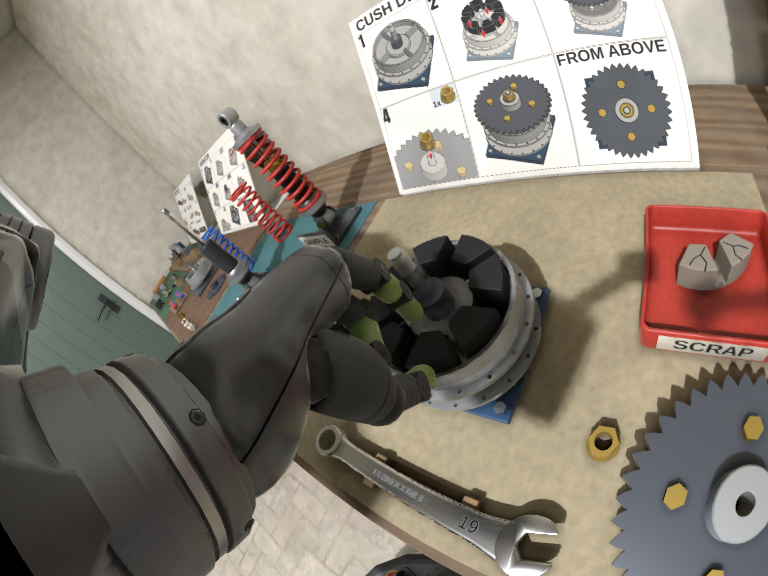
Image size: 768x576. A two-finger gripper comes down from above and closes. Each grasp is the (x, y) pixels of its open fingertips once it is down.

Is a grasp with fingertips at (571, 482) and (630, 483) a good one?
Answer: No

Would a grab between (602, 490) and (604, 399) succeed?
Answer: Yes

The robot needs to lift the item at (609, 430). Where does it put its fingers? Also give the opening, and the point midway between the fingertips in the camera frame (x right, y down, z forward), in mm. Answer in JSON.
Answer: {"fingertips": [[574, 445], [632, 441]], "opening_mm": 41, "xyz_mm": [144, 103, 168]}

